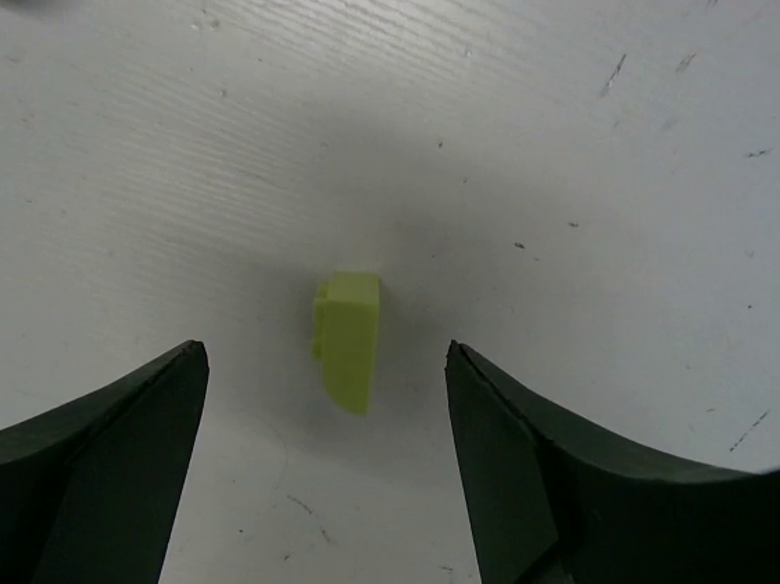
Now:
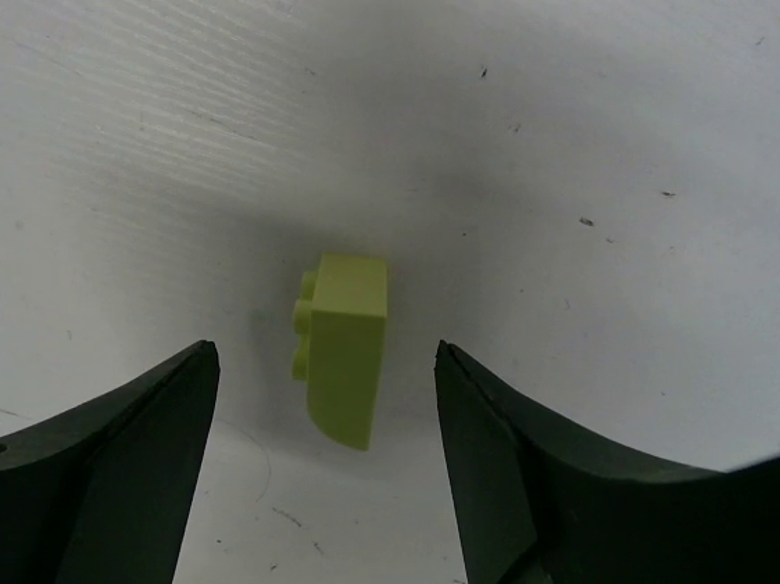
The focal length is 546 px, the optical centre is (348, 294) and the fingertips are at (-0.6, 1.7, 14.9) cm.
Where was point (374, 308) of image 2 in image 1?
[370, 300]
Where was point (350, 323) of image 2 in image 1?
[353, 311]
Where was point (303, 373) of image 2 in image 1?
[319, 355]
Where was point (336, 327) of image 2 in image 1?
[343, 314]
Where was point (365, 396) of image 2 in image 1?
[364, 368]
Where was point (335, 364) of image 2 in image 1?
[342, 342]
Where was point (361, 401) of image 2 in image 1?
[361, 373]
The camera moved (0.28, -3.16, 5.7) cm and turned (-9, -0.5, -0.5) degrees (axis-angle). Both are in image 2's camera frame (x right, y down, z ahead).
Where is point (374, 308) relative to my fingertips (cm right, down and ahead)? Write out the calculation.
In image 1: (370, 300)
Lens distortion: small
Corrected for the turn = (370, 300) rotated by (9, 0.5, 0.5) degrees = (375, 214)
Parallax in y = 214 - 308 = -94 px
Pixels from centre = 214 - 294 = -80 px
Depth = (focal length * move down - pixels from centre * move ahead) / parallax = (546 * (-3.16) - (-80) * 5.7) / (-94) = (-1725.36 - (-456)) / (-94) = -1269.36 / (-94) = 13.5 cm
Right of the camera = (x - centre x) * depth / focal length = (374 - 348) * 13.5 / 546 = 0.6 cm
Down from the camera = (y - centre y) * depth / focal length = (308 - 294) * 13.5 / 546 = 0.3 cm
Offset = (right, down, depth) - fingertips = (0.6, 0.3, 13.5) - (-0.6, 1.7, 14.9) = (1.2, -1.4, -1.4) cm
Between the fingers? no
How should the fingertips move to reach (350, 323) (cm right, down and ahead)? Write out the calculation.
In image 1: (353, 311)
Lens distortion: small
Corrected for the turn = (353, 311) rotated by (9, 0.5, 0.5) degrees = (358, 225)
Parallax in y = 225 - 323 = -98 px
Pixels from centre = 225 - 294 = -69 px
Depth = (focal length * move down - pixels from centre * move ahead) / parallax = (546 * (-3.16) - (-69) * 5.7) / (-98) = (-1725.36 - (-393.3)) / (-98) = -1332.06 / (-98) = 13.6 cm
Right of the camera = (x - centre x) * depth / focal length = (350 - 348) * 13.6 / 546 = 0.0 cm
Down from the camera = (y - centre y) * depth / focal length = (323 - 294) * 13.6 / 546 = 0.7 cm
Offset = (right, down, depth) - fingertips = (0.0, 0.7, 13.6) - (-0.6, 1.7, 14.9) = (0.6, -1.0, -1.3) cm
Between the fingers? maybe
